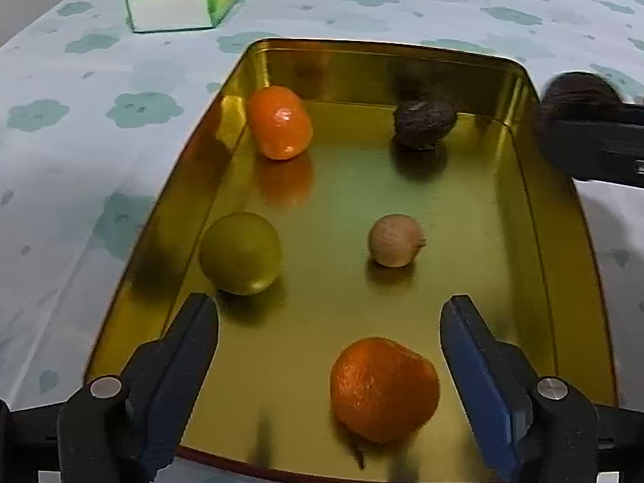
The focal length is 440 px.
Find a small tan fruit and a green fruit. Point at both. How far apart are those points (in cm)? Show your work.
Small tan fruit: pixel (395, 240), depth ≈ 19.0 cm
Green fruit: pixel (240, 252), depth ≈ 17.6 cm
Difference across the image ≈ 6.7 cm
Depth difference = 19.0 - 17.6 = 1.4 cm
Distance = sqrt(difference across the image^2 + depth difference^2) = sqrt(6.7^2 + 1.4^2) = 6.8 cm
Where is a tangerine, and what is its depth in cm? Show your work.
Location: (279, 123)
Opposite edges: (266, 87), (293, 159)
Span in pixels = sqrt((293 - 266)^2 + (159 - 87)^2) = 77 px
Real span ≈ 4.3 cm
Distance = focal length * real span / span in pixels = 440 * 4.3 / 77 = 24.6 cm
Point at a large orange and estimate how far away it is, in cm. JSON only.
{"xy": [386, 390], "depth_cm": 12.9}
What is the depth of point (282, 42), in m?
0.264
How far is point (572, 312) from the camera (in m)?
0.156
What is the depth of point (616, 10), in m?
0.481
